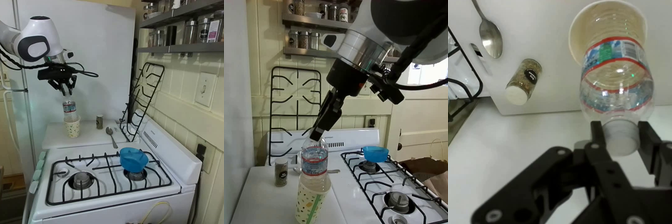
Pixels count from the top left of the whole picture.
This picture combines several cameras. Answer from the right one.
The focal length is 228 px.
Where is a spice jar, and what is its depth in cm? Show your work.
Pixel: (523, 81)
Edge pixels: (512, 76), (534, 87)
Apparent span = sqrt((534 - 512)^2 + (87 - 76)^2) = 25 px
Actual span: about 4.0 cm
Distance = focal length * actual span / apparent span = 228 * 4.0 / 25 = 36.5 cm
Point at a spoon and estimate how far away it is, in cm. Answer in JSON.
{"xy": [491, 37], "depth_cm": 39.5}
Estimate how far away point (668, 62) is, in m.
0.39
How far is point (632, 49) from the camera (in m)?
0.20
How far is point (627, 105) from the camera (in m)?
0.17
